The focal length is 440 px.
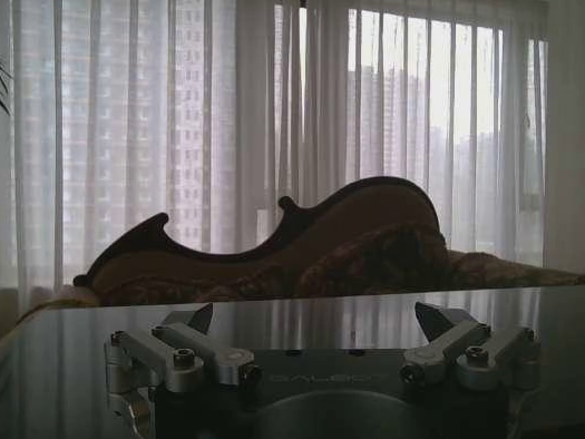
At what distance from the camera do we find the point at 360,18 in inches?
107.01

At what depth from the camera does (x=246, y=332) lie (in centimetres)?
55.4

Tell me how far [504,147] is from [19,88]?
300.8 cm

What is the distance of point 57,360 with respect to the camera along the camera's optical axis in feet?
1.531

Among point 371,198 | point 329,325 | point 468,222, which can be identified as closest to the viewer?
point 329,325

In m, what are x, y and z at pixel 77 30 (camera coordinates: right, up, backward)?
(-1.132, 0.995, -2.273)

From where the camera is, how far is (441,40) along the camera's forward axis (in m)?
2.877

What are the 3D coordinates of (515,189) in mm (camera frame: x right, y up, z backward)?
(1582, 210, -3101)

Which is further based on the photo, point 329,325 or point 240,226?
point 240,226

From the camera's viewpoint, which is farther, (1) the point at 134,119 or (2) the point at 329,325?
(1) the point at 134,119

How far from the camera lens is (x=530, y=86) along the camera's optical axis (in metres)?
3.094

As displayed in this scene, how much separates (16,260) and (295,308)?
214.7 cm

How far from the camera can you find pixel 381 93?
9.129ft

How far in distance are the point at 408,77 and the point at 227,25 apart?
1.190 metres

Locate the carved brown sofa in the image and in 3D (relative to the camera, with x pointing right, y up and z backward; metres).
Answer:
(302,251), at (0.045, -0.143, -2.001)

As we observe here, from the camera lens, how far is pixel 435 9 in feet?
9.359

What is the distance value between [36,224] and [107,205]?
0.364m

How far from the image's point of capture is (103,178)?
234.5cm
